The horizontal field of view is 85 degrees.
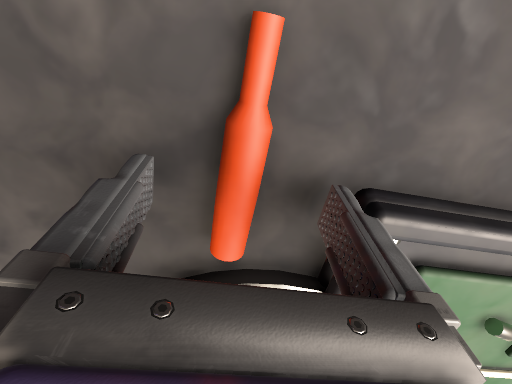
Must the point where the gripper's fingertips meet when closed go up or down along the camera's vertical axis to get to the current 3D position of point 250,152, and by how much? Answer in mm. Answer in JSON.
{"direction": "up", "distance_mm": 20}

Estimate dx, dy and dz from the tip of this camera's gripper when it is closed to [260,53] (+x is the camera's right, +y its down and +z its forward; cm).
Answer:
(0.9, -6.0, -3.4)

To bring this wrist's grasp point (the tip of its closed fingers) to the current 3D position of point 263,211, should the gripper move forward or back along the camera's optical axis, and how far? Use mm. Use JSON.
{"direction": "forward", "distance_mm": 25}

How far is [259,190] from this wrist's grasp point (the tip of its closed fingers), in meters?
0.019

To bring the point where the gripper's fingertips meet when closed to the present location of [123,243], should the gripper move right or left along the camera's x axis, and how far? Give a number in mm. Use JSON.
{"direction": "left", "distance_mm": 46}

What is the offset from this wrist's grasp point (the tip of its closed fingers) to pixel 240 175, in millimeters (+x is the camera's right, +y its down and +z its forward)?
(0, -9, -13)

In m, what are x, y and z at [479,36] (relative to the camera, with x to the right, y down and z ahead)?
(0.107, -0.075, 0.133)

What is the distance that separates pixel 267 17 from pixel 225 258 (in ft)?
0.414

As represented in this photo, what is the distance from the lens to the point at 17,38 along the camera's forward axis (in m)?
0.125

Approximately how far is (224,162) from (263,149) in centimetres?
2.1

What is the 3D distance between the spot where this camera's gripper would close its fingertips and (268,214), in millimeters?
34

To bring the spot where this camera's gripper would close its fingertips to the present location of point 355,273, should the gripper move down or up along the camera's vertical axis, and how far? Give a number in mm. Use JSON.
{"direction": "down", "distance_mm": 33}

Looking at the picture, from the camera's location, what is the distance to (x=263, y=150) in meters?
0.139

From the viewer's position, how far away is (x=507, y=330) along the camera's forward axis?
0.193 meters

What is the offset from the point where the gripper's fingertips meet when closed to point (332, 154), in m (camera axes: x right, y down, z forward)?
(0.052, -0.022, 0.007)

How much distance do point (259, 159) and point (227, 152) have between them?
0.054 feet

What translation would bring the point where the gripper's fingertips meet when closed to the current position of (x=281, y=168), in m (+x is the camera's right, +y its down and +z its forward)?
(0.023, -0.014, 0.010)

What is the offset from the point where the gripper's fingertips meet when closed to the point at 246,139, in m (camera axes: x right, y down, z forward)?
(0.003, -0.025, -0.021)

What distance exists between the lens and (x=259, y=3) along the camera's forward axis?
4.81 inches

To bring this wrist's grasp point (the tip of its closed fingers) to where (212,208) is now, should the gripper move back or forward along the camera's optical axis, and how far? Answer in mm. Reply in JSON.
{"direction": "forward", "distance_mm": 22}
